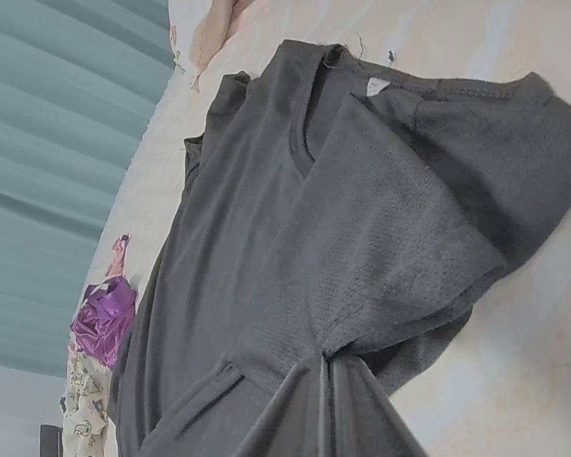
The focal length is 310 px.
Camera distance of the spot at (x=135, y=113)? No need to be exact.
1.47 m

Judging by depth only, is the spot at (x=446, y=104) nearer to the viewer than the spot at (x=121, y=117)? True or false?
true

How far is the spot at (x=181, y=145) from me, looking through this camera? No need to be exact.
0.53 m

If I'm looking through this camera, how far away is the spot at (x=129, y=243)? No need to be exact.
0.68 m

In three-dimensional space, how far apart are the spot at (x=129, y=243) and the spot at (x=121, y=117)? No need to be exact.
1.09 m

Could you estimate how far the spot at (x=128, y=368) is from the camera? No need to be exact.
0.40 m

